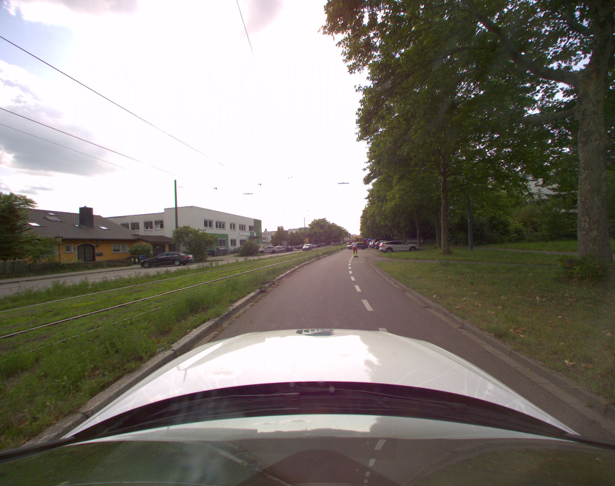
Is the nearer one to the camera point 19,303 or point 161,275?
point 19,303

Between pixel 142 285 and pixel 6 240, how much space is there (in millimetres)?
19848

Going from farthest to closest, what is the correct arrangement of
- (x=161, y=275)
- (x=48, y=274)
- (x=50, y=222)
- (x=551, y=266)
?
(x=50, y=222), (x=48, y=274), (x=161, y=275), (x=551, y=266)

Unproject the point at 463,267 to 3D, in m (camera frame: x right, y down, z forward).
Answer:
(6.37, 1.07, 9.63)

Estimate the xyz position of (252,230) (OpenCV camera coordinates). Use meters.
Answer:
(-16.84, -3.07, 65.62)

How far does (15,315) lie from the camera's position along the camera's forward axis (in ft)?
19.3

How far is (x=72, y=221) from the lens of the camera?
30.8 meters

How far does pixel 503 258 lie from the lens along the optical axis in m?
13.6

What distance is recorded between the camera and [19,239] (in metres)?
19.6

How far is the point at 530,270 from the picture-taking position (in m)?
8.58

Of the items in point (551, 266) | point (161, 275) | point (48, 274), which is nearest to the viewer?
point (551, 266)

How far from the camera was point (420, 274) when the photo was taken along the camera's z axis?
29.0 ft

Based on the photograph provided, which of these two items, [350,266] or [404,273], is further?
[350,266]

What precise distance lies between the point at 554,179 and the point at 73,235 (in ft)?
141

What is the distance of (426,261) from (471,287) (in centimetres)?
887

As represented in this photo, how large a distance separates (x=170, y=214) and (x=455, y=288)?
48035 mm

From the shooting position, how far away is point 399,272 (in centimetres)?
966

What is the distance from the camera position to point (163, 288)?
348 inches

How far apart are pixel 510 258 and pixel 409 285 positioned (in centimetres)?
1078

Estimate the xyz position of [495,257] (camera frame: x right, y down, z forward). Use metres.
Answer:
(11.42, 0.96, 14.32)

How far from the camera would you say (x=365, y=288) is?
24.2 ft

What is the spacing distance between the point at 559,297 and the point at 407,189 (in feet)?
76.6

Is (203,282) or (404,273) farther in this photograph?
(203,282)
